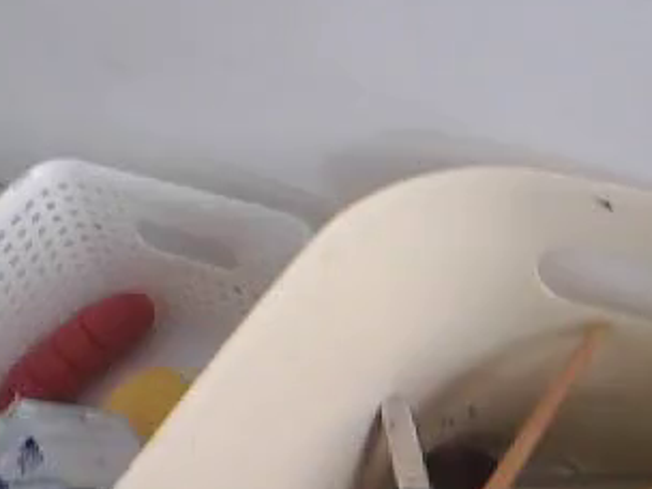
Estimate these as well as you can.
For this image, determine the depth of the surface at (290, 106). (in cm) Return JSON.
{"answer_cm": 37.9}

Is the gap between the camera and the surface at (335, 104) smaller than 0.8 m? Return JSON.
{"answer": true}

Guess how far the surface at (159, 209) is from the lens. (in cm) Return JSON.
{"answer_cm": 44.4}

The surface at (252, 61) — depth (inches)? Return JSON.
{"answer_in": 14.7}

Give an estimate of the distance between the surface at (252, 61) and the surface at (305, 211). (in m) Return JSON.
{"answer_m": 0.074}

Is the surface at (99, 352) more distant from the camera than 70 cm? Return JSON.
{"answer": false}

